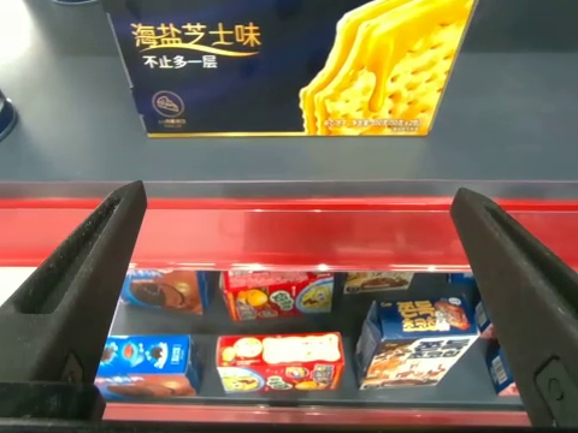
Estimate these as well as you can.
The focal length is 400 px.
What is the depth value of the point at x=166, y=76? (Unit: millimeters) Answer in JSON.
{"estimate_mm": 191}
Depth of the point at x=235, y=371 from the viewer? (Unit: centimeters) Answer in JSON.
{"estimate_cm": 45.6}
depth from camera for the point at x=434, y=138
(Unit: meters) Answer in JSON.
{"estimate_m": 0.223}
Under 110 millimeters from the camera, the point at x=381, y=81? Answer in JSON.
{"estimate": false}
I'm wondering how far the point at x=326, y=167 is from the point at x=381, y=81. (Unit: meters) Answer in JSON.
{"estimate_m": 0.049}
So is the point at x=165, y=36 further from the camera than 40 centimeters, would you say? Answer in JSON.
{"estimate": false}
